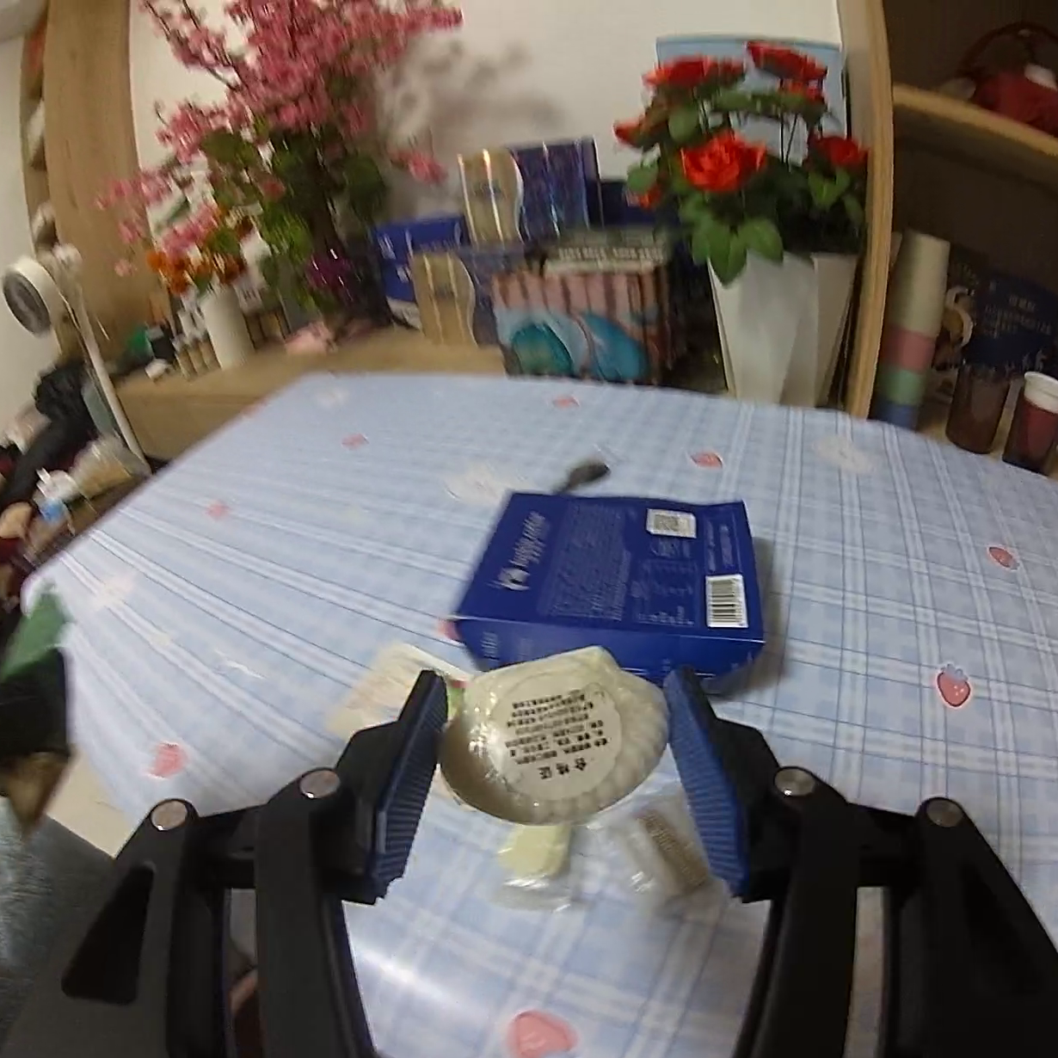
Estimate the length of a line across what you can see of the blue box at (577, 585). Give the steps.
Real size ≈ 14.9 cm
Opposite edges: (470, 581), (759, 594)
Size in the image = √((759 − 470)² + (594 − 581)²) = 289 px
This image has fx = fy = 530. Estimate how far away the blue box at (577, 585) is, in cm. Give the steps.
Distance from the camera = focal length × real size ÷ size in the image = 530 × 14.9 ÷ 289 = 27.3 cm
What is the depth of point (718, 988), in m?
0.146
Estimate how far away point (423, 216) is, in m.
0.925
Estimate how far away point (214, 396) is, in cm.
94.2
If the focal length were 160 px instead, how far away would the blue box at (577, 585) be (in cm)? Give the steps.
Distance from the camera = focal length × real size ÷ size in the image = 160 × 14.9 ÷ 289 = 8.2 cm
